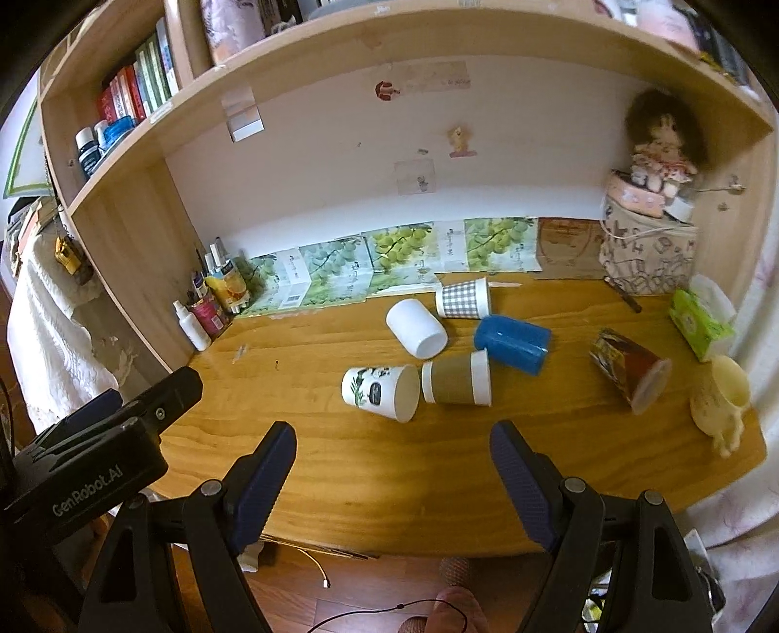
Direction check: does moving the spray bottle to the blue cup at (512, 344) mean going left or right in the image?

right

With the spray bottle as reference, answer right or left: where is the plain white cup at (417, 327) in the image?

right

With the gripper fingers opening to 3 cm, is the blue cup at (512, 344) narrow enough to fit between them? Write 1 for yes and 0 for no.

0

In this wrist photo, which way must the dark patterned cup at (628, 373) be shifted sideways to sit at the horizontal centre?

left

Depth check: is the plain white cup at (417, 327) closer to or farther from the camera than the dark patterned cup at (628, 373) is? Answer closer or farther.

farther

